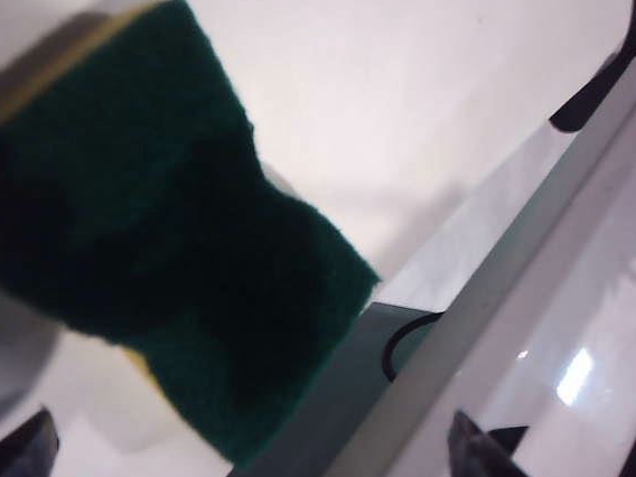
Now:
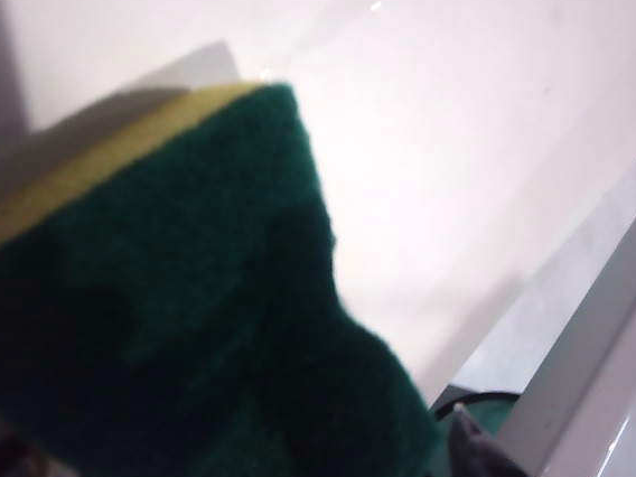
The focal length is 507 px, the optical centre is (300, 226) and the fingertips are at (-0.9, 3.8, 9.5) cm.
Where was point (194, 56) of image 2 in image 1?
out of view
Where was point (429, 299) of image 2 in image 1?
[374, 197]
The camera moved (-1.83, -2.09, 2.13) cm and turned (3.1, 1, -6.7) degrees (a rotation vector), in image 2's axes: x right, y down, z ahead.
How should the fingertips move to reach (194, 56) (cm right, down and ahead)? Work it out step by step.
Match in image 1: out of view, so can't triangulate
Depth by eye ≈ 10.9 cm
Right of the camera = (x − centre x) × depth ÷ focal length = (194 − 300) × 10.9 ÷ 507 = -2.3 cm
Down from the camera = (y − centre y) × depth ÷ focal length = (56 − 226) × 10.9 ÷ 507 = -3.7 cm
From the fingertips = (right, down, depth) − fingertips = (-2.3, -3.7, 10.9) − (-0.9, 3.8, 9.5) = (-1.4, -7.5, 1.4) cm
Is that point where the fingertips would close? no
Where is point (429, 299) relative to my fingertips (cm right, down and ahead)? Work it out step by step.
Match in image 1: (374, 197)
Lens distortion: small
Corrected for the turn = (374, 197) rotated by (-3.1, -1, 6.7) degrees = (366, 233)
Shift in y = 233 − 299 = -66 px
Pixels from centre = 233 − 226 = 7 px
Depth = (focal length × move down − pixels from centre × move ahead) ÷ shift = (507 × (-2.09) − 7 × 2.13) ÷ (-66) = (-1059.63 − 14.91) ÷ (-66) = -1074.54 ÷ (-66) = 16.3 cm
Right of the camera = (x − centre x) × depth ÷ focal length = (429 − 300) × 16.3 ÷ 507 = 4.1 cm
Down from the camera = (y − centre y) × depth ÷ focal length = (299 − 226) × 16.3 ÷ 507 = 2.3 cm
From the fingertips = (right, down, depth) − fingertips = (4.1, 2.3, 16.3) − (-0.9, 3.8, 9.5) = (5.0, -1.5, 6.8) cm
Is that point where the fingertips would close? no
